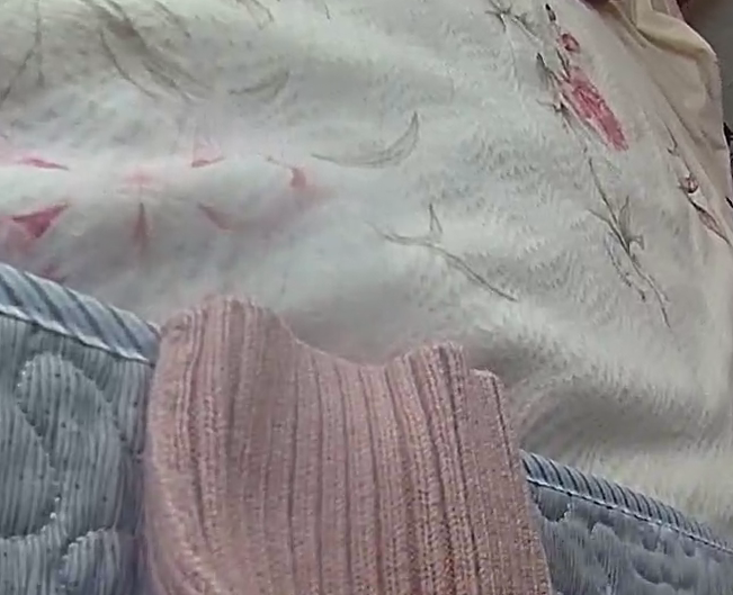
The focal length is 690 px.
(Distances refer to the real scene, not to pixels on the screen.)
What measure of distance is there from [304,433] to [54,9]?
5.22 inches

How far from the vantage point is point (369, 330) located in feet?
0.639

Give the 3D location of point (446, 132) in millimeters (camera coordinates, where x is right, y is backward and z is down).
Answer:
(37, -301, -74)

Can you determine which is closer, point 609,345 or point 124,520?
point 124,520

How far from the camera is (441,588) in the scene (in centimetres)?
15.0

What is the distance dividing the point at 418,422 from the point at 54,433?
0.293 ft

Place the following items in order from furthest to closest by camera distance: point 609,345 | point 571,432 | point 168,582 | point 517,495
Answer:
point 609,345 > point 571,432 > point 517,495 > point 168,582

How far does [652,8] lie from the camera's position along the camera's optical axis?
998 millimetres

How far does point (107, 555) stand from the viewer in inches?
4.65

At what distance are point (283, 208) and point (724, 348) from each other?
39.1 cm

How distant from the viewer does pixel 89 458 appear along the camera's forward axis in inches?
4.85

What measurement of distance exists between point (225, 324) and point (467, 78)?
0.258 meters

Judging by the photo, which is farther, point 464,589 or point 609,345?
point 609,345

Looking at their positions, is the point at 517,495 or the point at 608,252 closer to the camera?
the point at 517,495

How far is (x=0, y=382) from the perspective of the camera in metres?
0.114

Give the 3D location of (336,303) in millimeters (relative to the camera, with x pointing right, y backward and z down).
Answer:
(-8, -189, 2)

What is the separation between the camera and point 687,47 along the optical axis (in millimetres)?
989

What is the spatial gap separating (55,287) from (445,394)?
101 mm

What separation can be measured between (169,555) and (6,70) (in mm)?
121

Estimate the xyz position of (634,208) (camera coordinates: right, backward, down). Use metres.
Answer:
(0.187, -0.458, -0.069)

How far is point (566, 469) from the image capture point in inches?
9.35

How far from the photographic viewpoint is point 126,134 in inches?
6.50

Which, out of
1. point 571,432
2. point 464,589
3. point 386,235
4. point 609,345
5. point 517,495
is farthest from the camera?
point 609,345
